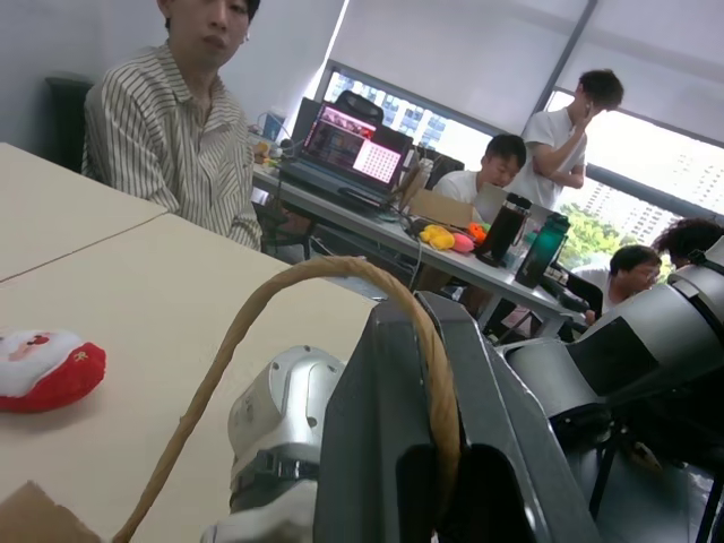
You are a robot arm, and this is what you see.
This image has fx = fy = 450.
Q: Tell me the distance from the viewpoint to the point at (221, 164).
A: 109.1 cm
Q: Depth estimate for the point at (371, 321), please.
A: 7.4 cm
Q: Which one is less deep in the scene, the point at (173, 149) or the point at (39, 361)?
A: the point at (39, 361)
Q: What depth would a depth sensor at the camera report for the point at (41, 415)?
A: 28.9 cm
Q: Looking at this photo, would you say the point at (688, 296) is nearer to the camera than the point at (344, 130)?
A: yes
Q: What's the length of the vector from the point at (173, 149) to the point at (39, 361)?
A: 83.5 cm
